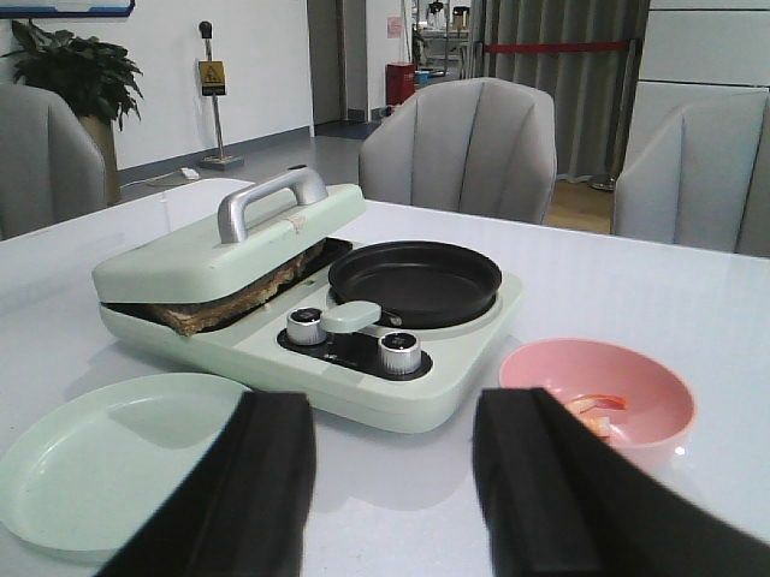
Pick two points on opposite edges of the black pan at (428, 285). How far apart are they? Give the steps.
Actual span ≈ 15.4 cm
Opposite edges: (331, 285), (498, 285)
Span in the image = 498 − 331 = 167 px
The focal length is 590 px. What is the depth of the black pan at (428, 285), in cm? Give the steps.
Depth = focal length × actual span / span in the image = 590 × 15.4 / 167 = 54.4 cm
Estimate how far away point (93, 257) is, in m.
0.82
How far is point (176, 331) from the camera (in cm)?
49.9
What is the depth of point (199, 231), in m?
0.58
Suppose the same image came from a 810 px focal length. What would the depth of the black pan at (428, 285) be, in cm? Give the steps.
Depth = focal length × actual span / span in the image = 810 × 15.4 / 167 = 74.7 cm
